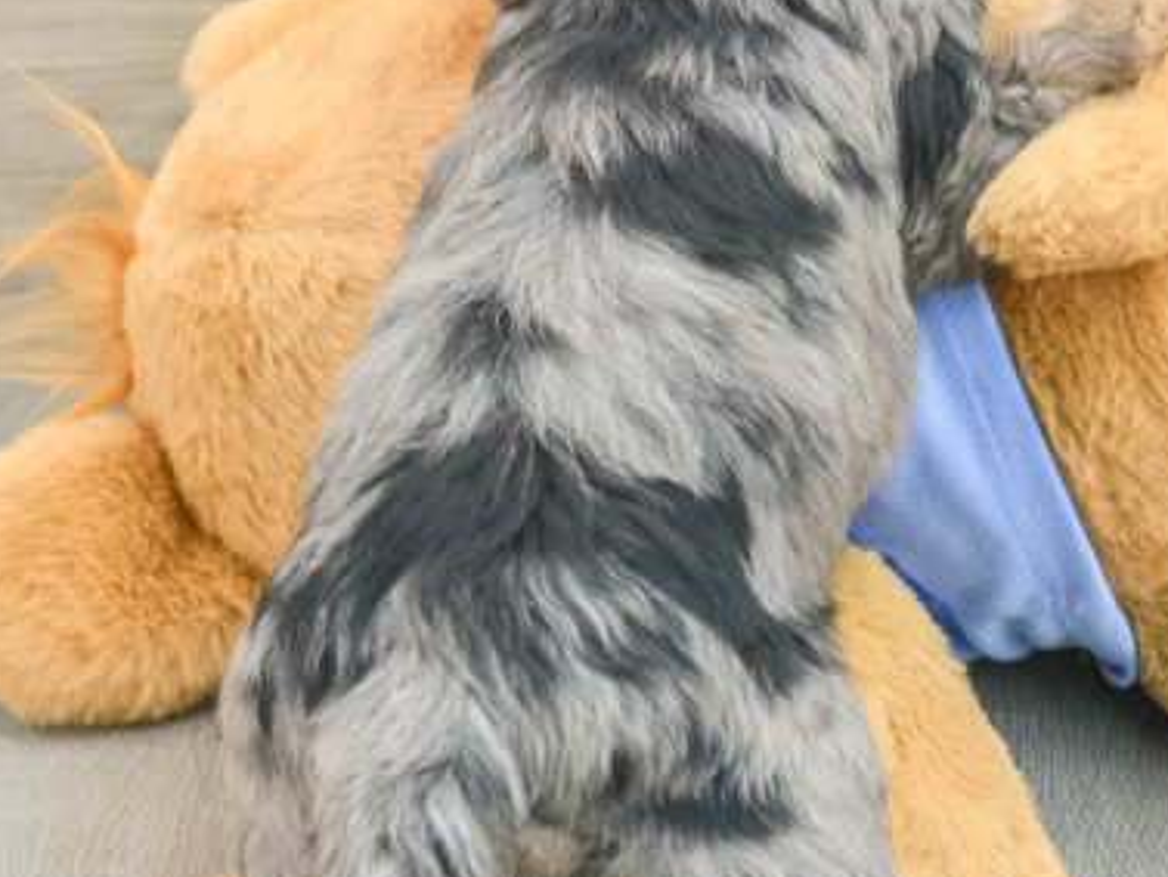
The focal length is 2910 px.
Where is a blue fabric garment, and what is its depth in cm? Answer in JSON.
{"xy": [989, 506], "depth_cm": 64.7}
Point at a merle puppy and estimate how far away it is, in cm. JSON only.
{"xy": [661, 423], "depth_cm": 56.2}
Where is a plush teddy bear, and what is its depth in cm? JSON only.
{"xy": [1141, 444], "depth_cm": 64.5}
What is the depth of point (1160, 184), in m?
0.616
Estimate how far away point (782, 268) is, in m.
0.588
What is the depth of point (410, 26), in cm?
71.0
